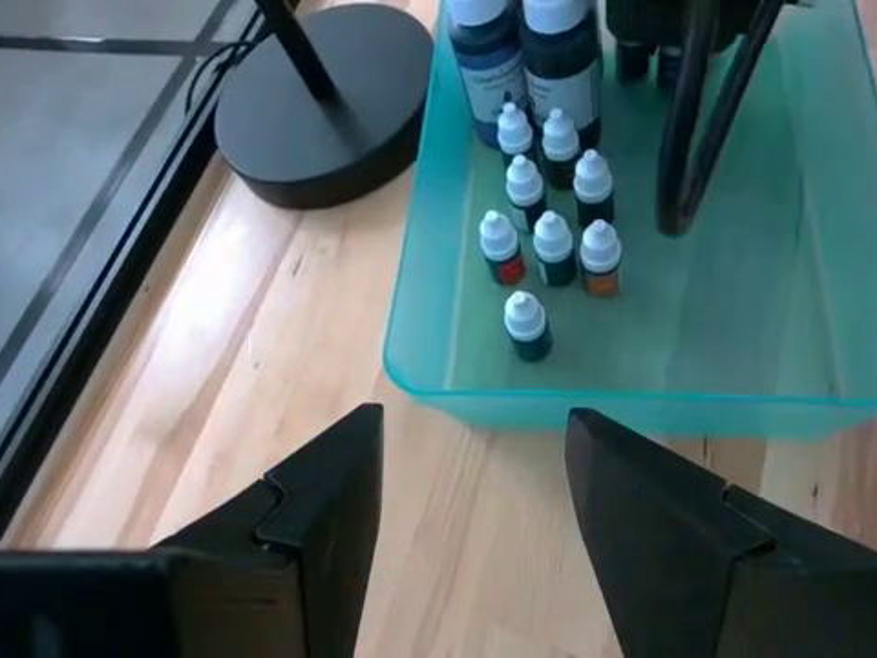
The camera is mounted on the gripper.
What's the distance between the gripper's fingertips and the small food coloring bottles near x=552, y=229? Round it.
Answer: 7in.
